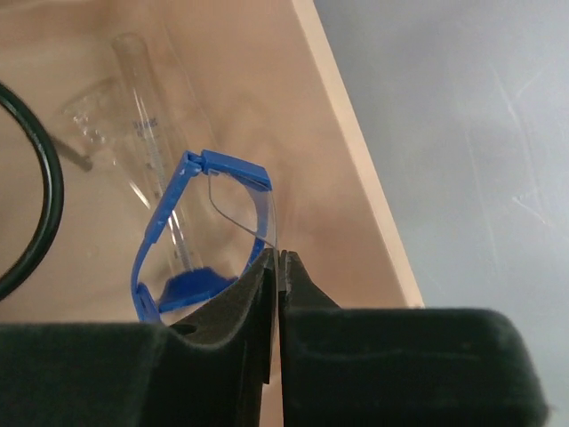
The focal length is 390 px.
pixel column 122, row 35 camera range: 9.5 inches
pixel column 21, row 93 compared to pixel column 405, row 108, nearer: Pixel column 21, row 93
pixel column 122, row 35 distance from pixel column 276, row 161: 5.1 inches
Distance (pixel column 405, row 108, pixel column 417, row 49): 1.8 inches
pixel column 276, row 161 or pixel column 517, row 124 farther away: Pixel column 517, row 124
